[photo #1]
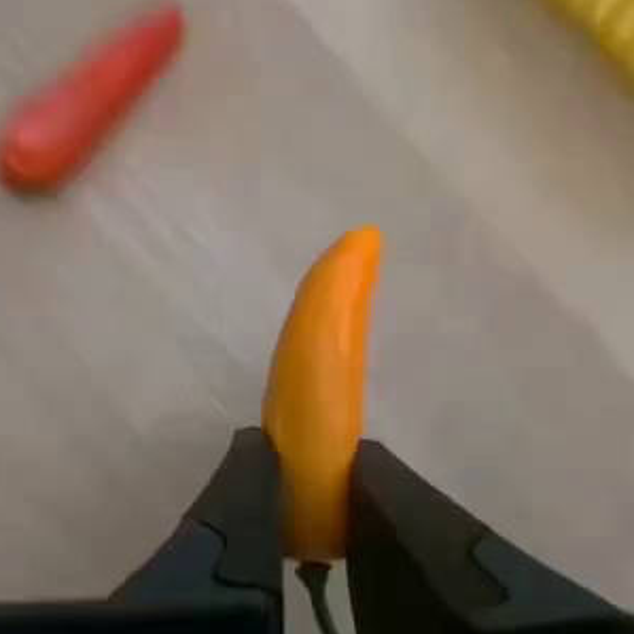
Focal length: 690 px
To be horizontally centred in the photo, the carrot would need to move right.
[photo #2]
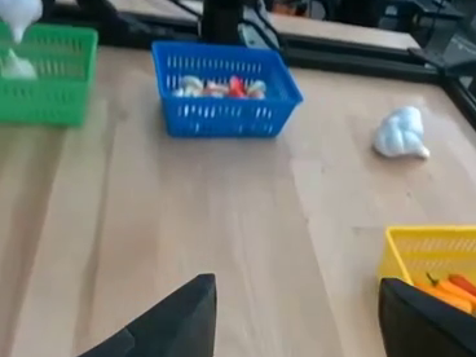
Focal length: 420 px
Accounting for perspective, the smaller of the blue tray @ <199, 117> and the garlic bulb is the garlic bulb.
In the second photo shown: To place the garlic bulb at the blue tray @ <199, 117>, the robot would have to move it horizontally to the left in the image.
